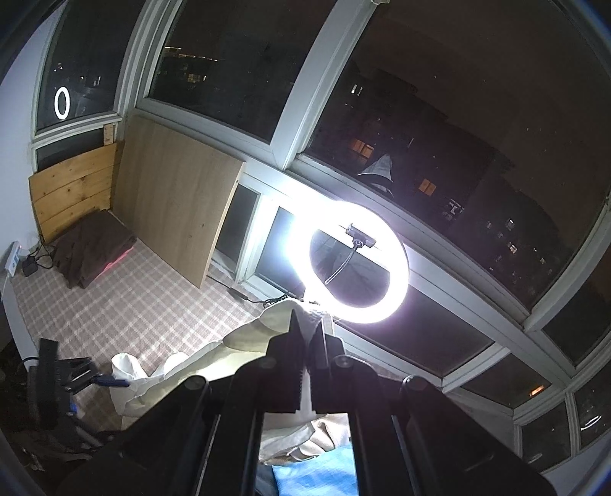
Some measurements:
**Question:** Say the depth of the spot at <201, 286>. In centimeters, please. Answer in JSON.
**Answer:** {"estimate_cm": 70.6}

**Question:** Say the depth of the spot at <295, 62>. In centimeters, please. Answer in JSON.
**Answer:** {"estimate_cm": 41.6}

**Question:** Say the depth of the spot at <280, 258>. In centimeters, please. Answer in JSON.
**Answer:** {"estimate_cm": 74.1}

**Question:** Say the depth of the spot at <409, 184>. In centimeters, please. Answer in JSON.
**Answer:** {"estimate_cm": 51.2}

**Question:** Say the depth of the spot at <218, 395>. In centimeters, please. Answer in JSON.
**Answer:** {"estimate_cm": 6.7}

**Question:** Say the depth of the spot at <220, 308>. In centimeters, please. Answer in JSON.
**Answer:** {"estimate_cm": 68.7}

